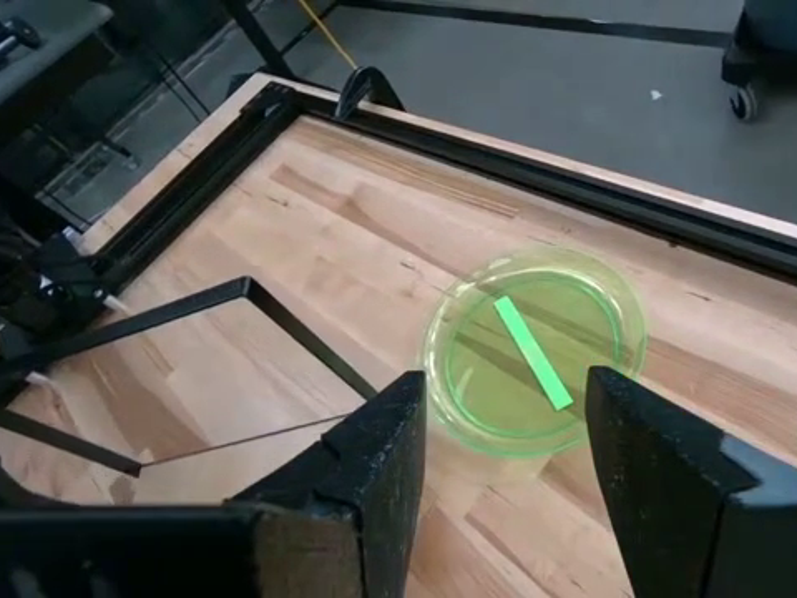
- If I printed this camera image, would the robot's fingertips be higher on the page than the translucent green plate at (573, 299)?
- No.
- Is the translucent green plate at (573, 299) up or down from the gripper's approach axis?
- Down.
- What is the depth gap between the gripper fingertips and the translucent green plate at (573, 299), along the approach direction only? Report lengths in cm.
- ~26 cm.
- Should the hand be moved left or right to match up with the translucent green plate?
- Right.
